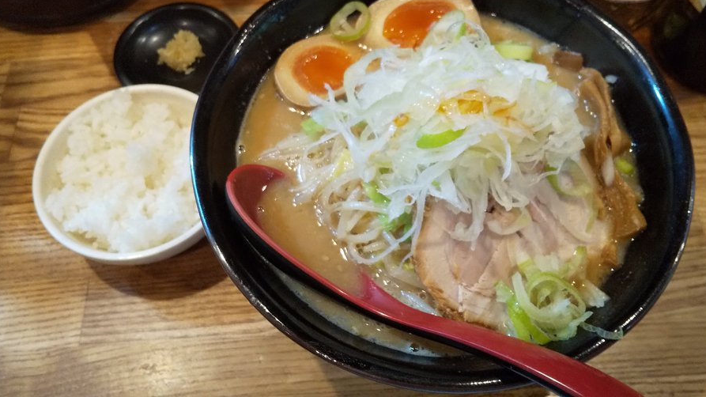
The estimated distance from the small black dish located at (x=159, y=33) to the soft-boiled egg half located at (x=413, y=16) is 6.1 inches.
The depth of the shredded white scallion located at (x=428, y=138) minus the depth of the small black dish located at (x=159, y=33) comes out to -4.9 inches.
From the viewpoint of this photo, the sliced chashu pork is 11.3 inches away.
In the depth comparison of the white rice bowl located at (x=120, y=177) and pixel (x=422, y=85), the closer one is pixel (x=422, y=85).
